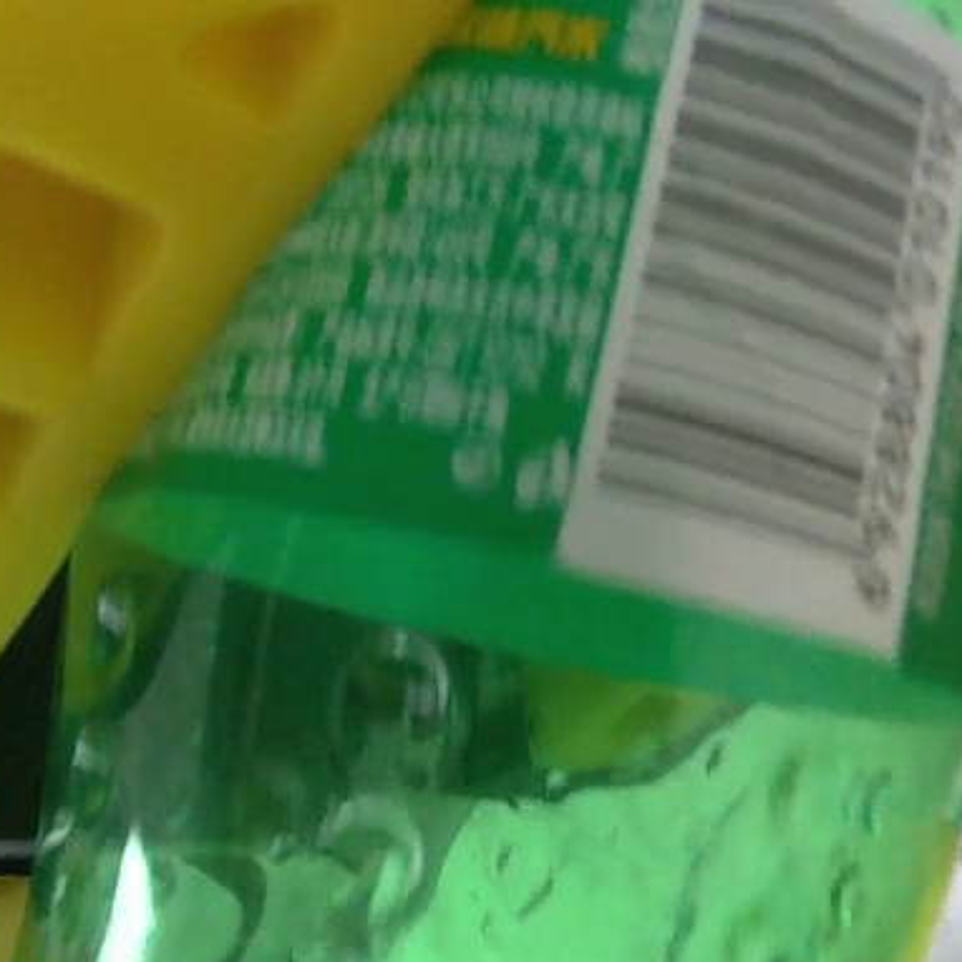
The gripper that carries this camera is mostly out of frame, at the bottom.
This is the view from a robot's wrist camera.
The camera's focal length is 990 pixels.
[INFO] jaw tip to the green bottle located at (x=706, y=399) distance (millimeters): 67
